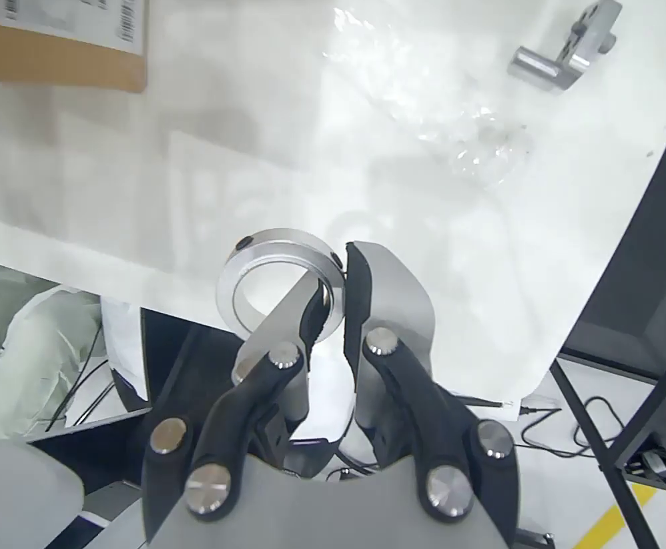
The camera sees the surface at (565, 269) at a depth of 20.6 cm.
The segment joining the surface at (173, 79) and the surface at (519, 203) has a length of 25.0 cm.
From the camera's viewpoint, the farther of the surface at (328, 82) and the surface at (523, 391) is the surface at (523, 391).
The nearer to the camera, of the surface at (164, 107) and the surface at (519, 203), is the surface at (519, 203).
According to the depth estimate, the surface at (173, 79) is 21.8 cm from the camera.
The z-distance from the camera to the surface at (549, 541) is 103.8 cm.
